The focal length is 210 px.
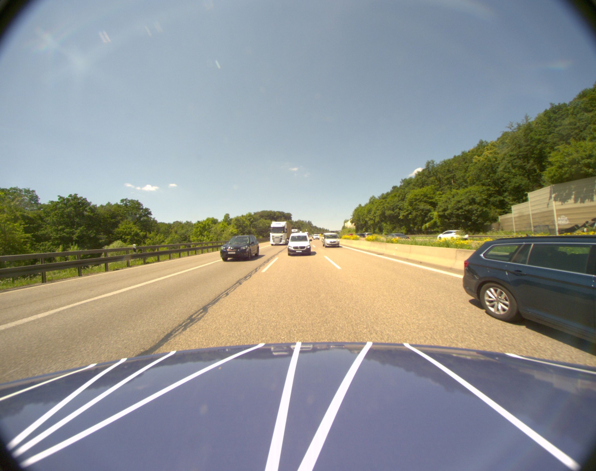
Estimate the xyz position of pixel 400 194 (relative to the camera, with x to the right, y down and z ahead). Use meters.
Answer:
(28.22, -12.02, 58.52)

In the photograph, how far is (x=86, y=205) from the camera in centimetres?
5067

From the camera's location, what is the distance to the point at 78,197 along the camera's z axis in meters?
50.5

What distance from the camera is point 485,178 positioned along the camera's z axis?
47702mm

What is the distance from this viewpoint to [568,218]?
2083 centimetres

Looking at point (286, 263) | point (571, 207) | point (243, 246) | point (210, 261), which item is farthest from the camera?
point (571, 207)

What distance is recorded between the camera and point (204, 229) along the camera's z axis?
163ft

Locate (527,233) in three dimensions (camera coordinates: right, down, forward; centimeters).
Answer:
(2835, -52, 2600)

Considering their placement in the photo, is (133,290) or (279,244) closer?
(133,290)

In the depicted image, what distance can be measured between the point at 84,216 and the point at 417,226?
81.6 m

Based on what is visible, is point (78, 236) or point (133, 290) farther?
point (78, 236)

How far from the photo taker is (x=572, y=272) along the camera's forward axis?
8.56 ft

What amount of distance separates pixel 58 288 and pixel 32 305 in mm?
2680

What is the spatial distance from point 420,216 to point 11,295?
60.5 meters

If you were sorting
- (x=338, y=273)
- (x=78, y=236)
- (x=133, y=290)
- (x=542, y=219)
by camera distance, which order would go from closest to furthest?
(x=133, y=290), (x=338, y=273), (x=542, y=219), (x=78, y=236)

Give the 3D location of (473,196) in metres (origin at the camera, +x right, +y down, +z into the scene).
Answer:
(28.28, -6.79, 34.04)

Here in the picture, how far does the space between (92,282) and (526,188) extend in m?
64.5

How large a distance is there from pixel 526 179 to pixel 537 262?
55.4m

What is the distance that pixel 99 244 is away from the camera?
49.6 m

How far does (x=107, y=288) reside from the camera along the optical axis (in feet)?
24.2

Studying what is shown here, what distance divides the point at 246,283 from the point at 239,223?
4992 cm

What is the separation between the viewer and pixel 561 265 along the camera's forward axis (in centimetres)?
284

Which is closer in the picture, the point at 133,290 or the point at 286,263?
the point at 133,290
